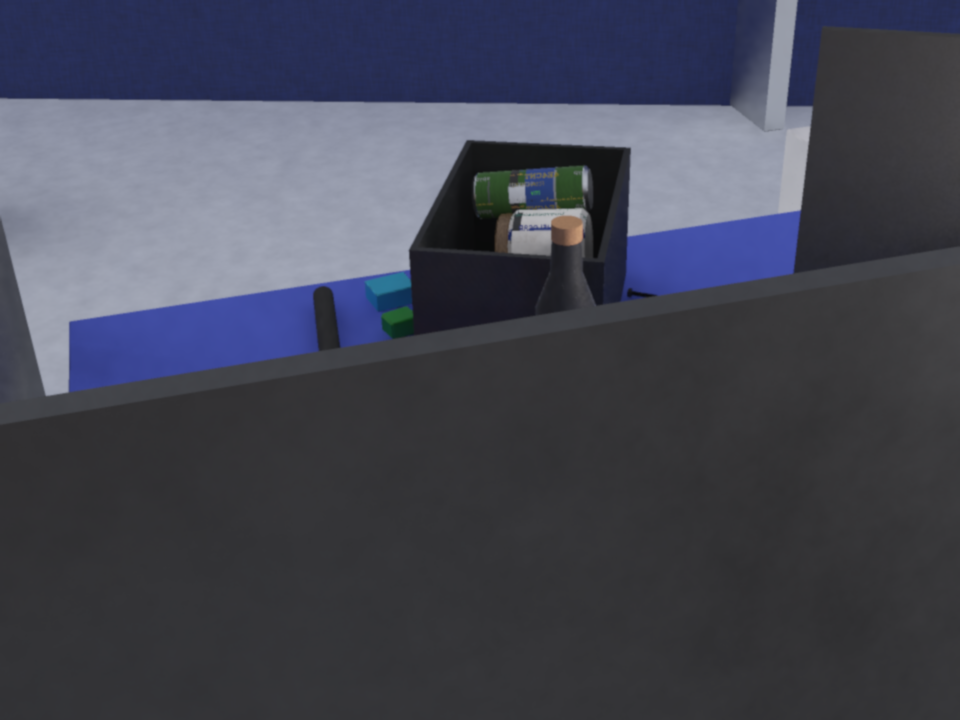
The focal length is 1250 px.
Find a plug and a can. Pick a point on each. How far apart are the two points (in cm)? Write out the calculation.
Plug: at (398, 322), depth ≈ 144.7 cm
Can: at (532, 190), depth ≈ 141.8 cm
Gap across the image ≈ 21.4 cm
Depth gap = 144.7 − 141.8 = 2.9 cm
Straight-line distance = √(gap across the image² + depth gap²) = √(21.4² + 2.9²) = 21.6 cm
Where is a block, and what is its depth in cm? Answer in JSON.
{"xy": [389, 291], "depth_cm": 150.7}
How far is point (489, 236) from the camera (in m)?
1.581
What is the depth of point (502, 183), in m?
1.427
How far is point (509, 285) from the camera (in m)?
1.275
